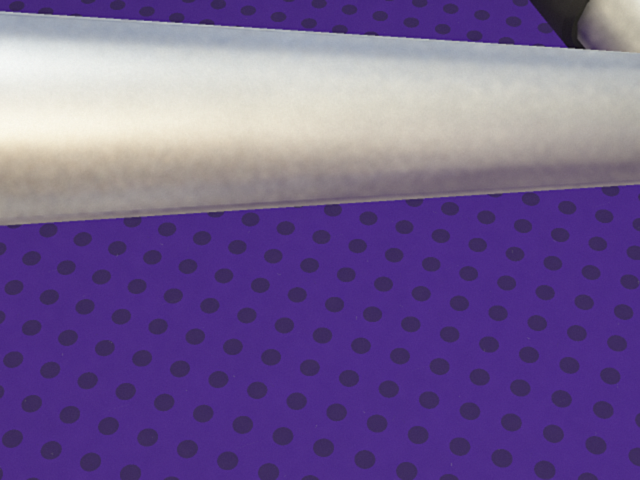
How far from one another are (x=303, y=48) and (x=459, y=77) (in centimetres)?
5.6

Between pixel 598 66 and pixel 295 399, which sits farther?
pixel 295 399

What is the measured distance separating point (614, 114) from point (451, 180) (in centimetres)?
7.4

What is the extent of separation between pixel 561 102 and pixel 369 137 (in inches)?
3.35

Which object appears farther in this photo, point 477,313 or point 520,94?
point 477,313

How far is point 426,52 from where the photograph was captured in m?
0.351

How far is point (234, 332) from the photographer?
1.575 metres

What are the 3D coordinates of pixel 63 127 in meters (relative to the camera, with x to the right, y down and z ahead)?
(-0.055, -0.024, 0.262)

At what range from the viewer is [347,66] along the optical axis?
0.323 meters

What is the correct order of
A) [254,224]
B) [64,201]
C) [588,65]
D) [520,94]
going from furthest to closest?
[254,224], [588,65], [520,94], [64,201]

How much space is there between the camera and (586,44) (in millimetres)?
524

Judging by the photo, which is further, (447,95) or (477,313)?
(477,313)

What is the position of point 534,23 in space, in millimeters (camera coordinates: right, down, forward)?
(343, -346, 1951)

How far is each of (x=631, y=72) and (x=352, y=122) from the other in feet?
0.453

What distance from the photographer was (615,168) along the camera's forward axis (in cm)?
41.5

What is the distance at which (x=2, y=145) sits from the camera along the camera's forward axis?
253 millimetres

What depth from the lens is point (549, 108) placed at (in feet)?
1.235

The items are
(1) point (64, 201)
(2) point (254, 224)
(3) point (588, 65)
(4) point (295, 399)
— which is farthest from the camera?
(2) point (254, 224)

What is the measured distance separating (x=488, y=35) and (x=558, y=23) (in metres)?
1.436

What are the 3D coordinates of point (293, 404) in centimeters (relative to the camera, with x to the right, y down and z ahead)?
(-3.3, 20.3, 150.6)

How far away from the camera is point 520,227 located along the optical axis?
1684 millimetres

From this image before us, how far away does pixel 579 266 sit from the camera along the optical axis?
164.0cm
